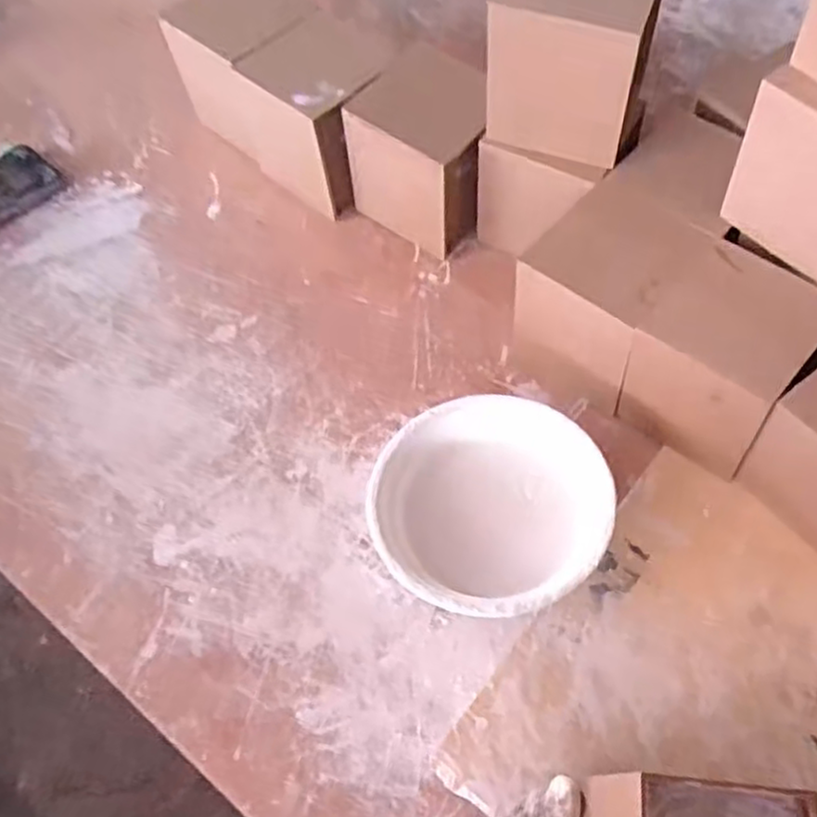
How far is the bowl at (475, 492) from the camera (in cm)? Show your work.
Endpoints: (364, 506), (617, 506)
Physical size ~ 18.8 cm
Size in the image = 617 - 364 = 253 px
Focal length ~ 730 px
Distance = focal length * physical size / size in the image = 730 * 18.8 / 253 = 54.2 cm
